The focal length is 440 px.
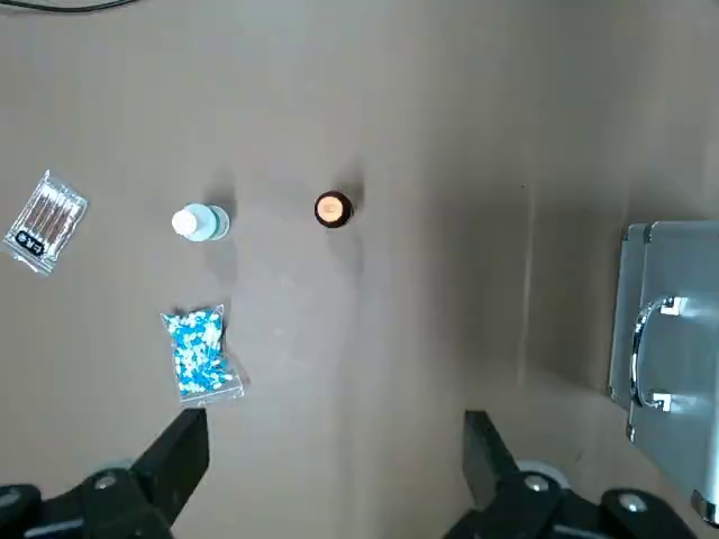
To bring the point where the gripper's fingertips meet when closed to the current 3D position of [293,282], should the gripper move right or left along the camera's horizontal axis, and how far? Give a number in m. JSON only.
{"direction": "left", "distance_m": 0.085}

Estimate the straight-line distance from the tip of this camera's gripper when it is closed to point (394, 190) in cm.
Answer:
46.6

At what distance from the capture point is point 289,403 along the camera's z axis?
625 millimetres

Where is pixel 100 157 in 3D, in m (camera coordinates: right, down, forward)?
(-0.357, -0.161, 0.591)

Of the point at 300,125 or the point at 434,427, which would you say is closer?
the point at 300,125

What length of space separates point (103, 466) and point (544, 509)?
0.734 metres

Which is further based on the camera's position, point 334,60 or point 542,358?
point 542,358

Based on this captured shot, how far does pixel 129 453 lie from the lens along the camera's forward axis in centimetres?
63.8

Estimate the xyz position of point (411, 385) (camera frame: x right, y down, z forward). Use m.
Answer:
(0.071, 0.156, 0.618)

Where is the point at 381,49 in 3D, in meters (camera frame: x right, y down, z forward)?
(0.026, -0.296, 0.568)

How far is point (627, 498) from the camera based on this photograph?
90 millimetres

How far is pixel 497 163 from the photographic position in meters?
0.582

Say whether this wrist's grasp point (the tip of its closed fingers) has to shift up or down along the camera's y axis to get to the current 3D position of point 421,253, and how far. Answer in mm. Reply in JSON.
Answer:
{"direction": "up", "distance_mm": 81}

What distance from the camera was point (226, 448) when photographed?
634 mm

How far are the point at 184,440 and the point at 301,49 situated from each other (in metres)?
0.565

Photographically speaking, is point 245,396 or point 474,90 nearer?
point 474,90

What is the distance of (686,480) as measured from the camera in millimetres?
389

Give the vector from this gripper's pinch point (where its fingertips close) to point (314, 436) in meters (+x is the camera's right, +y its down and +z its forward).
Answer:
(-0.060, 0.182, 0.473)

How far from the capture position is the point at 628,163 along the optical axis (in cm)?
57.8

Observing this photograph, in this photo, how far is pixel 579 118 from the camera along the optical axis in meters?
0.573

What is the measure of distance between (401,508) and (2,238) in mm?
688

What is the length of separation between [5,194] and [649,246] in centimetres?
84.0

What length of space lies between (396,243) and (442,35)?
0.910ft

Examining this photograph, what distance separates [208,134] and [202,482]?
0.501m

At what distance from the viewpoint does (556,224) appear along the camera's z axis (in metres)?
0.589
